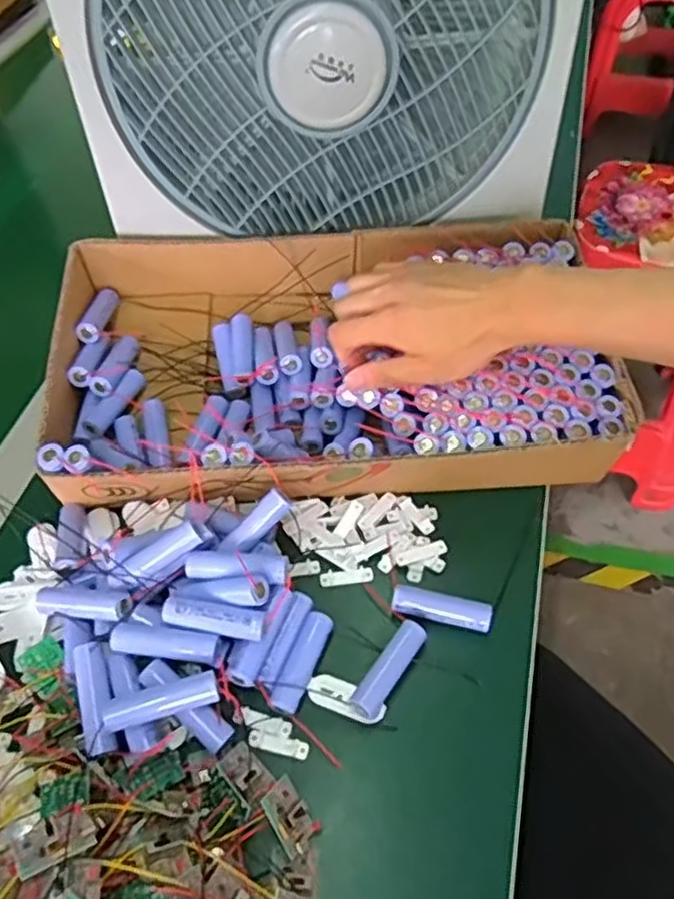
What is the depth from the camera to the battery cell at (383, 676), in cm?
46.3
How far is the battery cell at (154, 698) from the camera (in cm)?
43.9
